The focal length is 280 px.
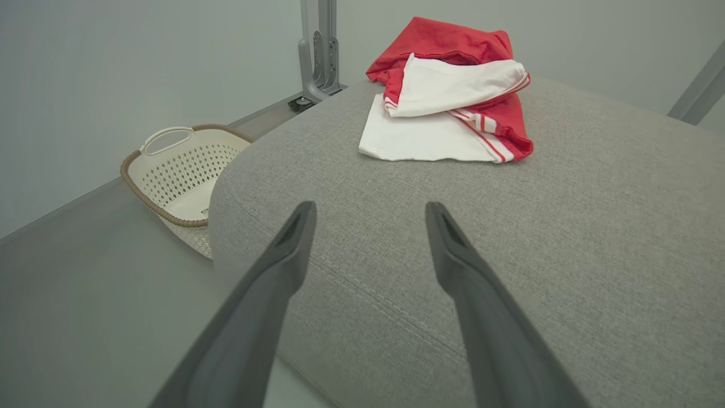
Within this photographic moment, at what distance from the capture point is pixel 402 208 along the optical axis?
224 mm

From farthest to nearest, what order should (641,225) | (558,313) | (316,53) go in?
(316,53), (641,225), (558,313)

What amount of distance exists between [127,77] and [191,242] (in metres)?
0.363

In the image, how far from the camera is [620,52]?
58.7cm

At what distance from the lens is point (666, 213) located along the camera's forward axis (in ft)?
0.696

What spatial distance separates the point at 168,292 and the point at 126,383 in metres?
0.130

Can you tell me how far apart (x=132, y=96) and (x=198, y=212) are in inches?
10.68

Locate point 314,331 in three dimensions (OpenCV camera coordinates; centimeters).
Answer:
(-3.8, 10.9, 21.7)

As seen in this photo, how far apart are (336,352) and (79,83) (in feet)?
2.104

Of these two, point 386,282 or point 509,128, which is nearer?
point 386,282

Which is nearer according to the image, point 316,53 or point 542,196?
point 542,196

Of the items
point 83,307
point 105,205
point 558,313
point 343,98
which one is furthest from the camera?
point 105,205

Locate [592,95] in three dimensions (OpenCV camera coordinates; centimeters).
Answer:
(31.4, -13.6, 36.7)

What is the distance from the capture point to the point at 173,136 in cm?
59.6

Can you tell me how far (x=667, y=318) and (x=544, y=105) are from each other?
0.849ft

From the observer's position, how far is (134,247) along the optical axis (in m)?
0.487

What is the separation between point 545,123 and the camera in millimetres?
303

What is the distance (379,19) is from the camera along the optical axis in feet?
2.779

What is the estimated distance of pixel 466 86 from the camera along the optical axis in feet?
0.974

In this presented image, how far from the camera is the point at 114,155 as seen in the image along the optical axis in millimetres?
563

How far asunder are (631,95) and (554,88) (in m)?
0.439

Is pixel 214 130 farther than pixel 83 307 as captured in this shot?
Yes

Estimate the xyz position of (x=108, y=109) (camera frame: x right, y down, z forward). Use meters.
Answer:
(-0.501, -0.169, 0.524)
